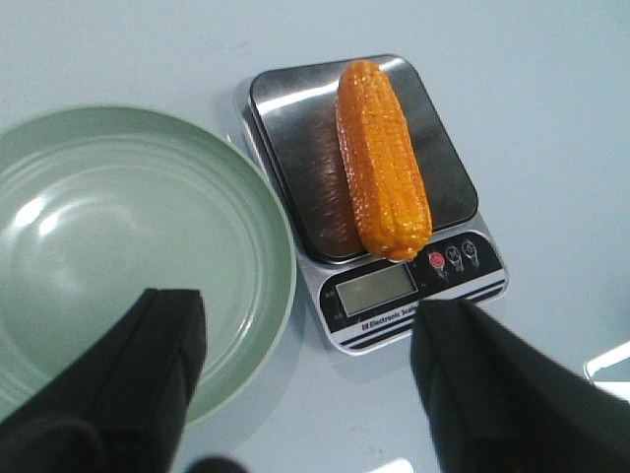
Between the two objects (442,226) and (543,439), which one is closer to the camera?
(543,439)

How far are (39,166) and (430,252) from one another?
25.3 centimetres

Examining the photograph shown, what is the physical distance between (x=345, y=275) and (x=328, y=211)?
42 mm

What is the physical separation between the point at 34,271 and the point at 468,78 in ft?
1.243

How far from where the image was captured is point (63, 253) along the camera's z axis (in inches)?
10.98

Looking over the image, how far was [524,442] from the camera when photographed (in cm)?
7.5

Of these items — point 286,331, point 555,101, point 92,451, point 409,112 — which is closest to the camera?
point 92,451

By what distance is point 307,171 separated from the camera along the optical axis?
0.312 m

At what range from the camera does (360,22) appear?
43.3 cm

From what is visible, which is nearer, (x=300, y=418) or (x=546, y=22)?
(x=300, y=418)

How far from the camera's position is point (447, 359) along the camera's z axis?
0.091 meters

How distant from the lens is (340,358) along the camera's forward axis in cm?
31.1

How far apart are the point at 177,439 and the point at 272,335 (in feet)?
0.621

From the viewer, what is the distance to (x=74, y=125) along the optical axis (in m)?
0.295

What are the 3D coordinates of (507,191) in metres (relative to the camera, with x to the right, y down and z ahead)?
(0.161, -0.019, 0.408)

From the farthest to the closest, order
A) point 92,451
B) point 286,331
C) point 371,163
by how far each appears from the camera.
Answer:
1. point 286,331
2. point 371,163
3. point 92,451

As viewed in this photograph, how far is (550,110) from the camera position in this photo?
0.463m

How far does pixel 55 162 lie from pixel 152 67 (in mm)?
102

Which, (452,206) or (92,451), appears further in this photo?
(452,206)

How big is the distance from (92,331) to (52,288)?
0.033 meters

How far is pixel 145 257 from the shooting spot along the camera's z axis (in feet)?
0.959

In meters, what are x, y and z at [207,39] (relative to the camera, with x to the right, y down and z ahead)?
(-0.084, -0.135, 0.375)

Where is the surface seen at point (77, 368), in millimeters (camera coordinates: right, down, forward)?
(-40, 26, 82)
